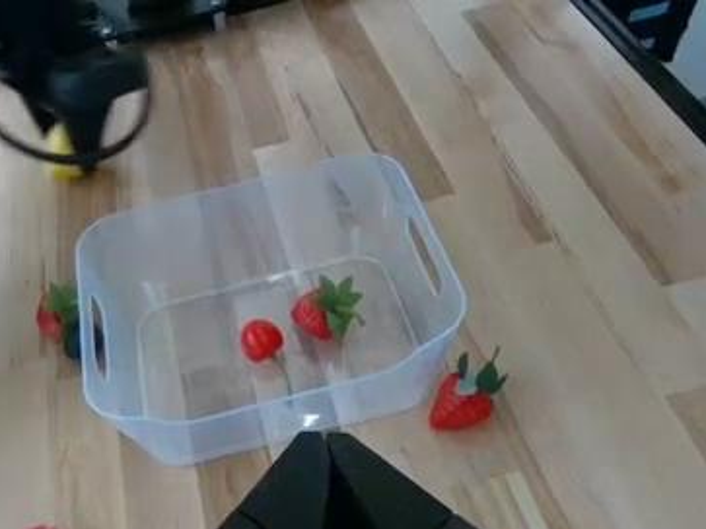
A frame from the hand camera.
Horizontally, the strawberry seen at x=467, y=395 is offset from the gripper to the right.
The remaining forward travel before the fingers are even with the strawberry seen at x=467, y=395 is 22.4 centimeters.
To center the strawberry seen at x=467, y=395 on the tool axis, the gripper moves 9.4 centimeters to the right and 8.4 centimeters down.
